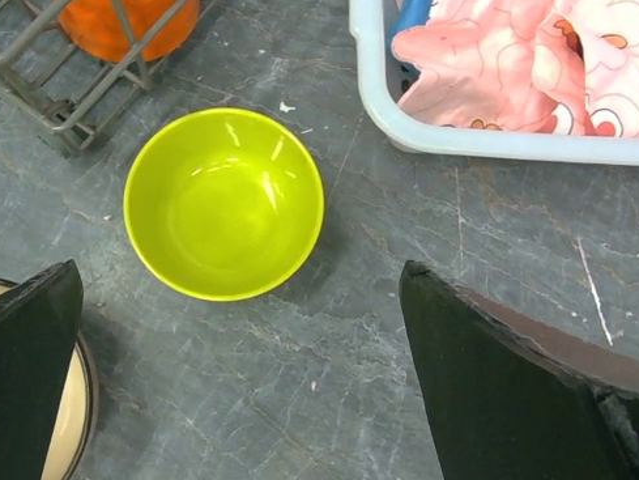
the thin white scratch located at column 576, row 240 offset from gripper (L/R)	21.7 centimetres to the right
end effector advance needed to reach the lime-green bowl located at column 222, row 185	16.1 centimetres
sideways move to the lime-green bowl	1.3 centimetres to the left
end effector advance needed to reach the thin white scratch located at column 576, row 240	13.4 centimetres
